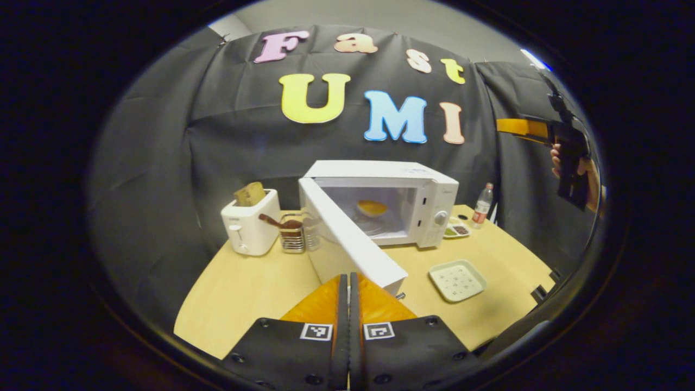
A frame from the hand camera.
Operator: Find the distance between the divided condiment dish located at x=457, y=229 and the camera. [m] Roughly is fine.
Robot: 0.63
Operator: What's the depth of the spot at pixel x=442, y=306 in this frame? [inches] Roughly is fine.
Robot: 12
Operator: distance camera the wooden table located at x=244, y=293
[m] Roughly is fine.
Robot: 0.32
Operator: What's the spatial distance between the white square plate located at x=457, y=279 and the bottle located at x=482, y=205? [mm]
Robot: 418
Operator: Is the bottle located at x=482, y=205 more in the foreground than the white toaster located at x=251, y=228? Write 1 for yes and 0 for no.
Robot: 0
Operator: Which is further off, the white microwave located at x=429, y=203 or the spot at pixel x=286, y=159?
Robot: spot at pixel x=286, y=159
